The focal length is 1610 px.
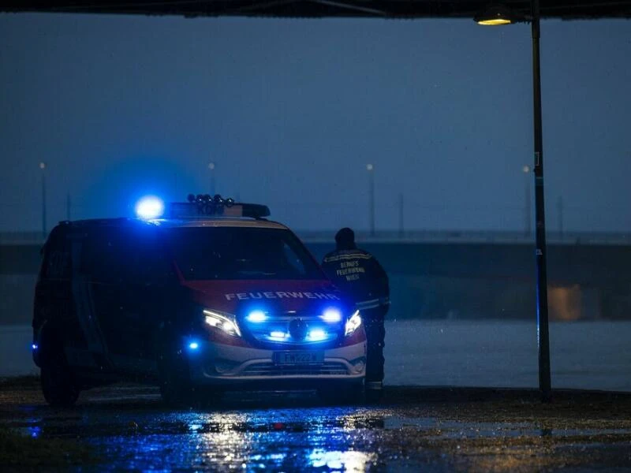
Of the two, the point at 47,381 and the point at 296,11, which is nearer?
the point at 47,381

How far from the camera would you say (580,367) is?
117 feet

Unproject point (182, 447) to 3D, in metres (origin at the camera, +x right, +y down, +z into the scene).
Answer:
(-0.98, 1.55, 11.82)

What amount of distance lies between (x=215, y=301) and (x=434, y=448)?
13.7 feet

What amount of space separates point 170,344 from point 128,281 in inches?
40.8

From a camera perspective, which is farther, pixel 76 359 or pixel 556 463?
pixel 76 359

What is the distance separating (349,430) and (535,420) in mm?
1941

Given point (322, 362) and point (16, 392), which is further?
point (16, 392)

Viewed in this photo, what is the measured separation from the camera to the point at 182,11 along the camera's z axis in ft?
69.1

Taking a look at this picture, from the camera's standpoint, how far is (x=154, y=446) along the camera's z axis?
39.0 feet

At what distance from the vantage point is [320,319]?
15602mm

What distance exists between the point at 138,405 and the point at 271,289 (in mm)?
2098

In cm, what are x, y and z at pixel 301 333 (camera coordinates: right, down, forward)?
(-13, 93, 1552)

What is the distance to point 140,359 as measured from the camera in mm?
15922

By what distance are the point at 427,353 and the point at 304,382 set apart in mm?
27758

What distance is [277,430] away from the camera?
13.2 metres

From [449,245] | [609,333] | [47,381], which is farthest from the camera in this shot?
[449,245]

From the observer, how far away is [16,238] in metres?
76.8

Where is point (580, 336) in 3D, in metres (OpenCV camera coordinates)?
(10.17, 3.82, 61.69)

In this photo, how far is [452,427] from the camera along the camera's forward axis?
13328 mm

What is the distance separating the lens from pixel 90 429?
44.2 ft

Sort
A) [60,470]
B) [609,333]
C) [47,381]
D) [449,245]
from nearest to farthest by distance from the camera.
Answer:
1. [60,470]
2. [47,381]
3. [609,333]
4. [449,245]

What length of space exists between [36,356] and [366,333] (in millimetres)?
3571
